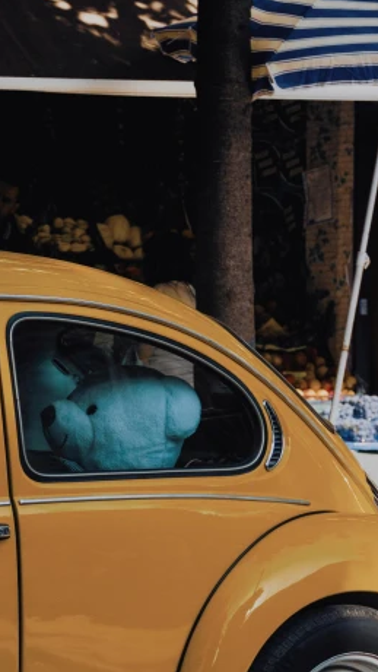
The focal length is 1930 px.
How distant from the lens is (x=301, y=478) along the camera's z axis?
580 centimetres

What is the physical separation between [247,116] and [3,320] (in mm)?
3640

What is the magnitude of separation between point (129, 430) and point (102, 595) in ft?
1.74

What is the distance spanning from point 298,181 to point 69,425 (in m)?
8.54

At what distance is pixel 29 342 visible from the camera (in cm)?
553

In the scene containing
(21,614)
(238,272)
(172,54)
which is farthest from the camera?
(172,54)

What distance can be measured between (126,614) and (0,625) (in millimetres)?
386

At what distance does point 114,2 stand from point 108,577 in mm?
7072

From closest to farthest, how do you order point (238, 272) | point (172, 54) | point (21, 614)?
point (21, 614)
point (238, 272)
point (172, 54)

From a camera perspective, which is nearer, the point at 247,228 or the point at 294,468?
the point at 294,468

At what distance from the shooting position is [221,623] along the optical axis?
5.49m

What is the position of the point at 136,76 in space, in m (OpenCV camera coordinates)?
(-0.31, -1.51, 11.35)

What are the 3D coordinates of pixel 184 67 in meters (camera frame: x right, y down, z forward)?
(-0.02, -1.59, 11.55)

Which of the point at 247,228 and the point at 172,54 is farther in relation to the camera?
the point at 172,54

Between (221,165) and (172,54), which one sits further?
(172,54)

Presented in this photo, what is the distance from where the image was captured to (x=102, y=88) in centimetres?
1130

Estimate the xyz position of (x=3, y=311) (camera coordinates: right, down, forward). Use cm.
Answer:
(-52, -7, 548)

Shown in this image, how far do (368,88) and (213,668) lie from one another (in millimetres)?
6478

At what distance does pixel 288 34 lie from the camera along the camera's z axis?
993cm

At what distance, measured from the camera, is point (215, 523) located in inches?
220

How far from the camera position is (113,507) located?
17.8 feet

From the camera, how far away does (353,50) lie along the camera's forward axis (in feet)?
32.0

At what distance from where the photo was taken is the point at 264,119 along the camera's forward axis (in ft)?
45.3
